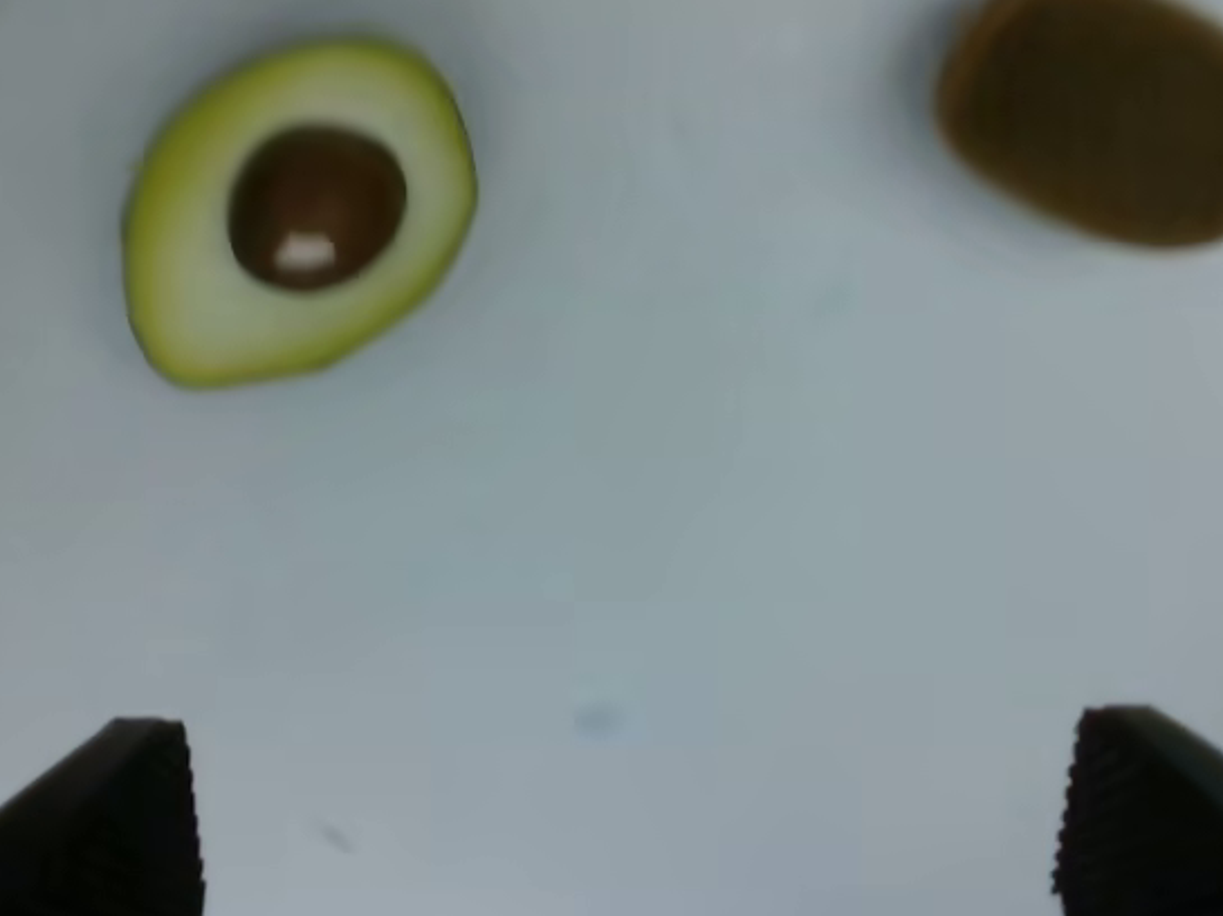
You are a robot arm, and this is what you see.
**Question:** How far is the halved avocado from where the picture was taken? (in m)
**Answer:** around 0.274 m

**Question:** How much is the width of the halved avocado? (in m)
**Answer:** around 0.074 m

**Question:** How far into the scene is the brown kiwi, counting from the camera? (in m)
**Answer:** around 0.298 m

